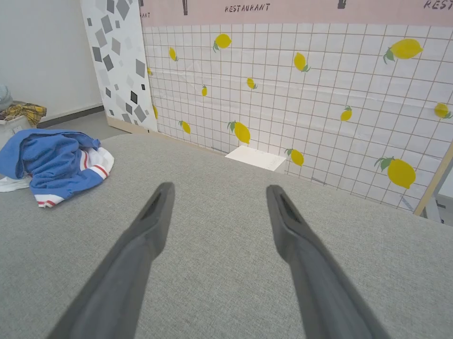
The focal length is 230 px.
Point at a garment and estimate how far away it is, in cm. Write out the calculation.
Location: (52, 165)
Edge pixels: (31, 192), (78, 132)
Size in the image = sqrt((78 - 31)**2 + (192 - 132)**2) = 76 px
True size ~ 13.4 cm
Depth = focal length * true size / size in the image = 230 * 13.4 / 76 = 40.6 cm
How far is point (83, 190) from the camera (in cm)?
40.1
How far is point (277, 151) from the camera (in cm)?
96.8
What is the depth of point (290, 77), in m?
0.812
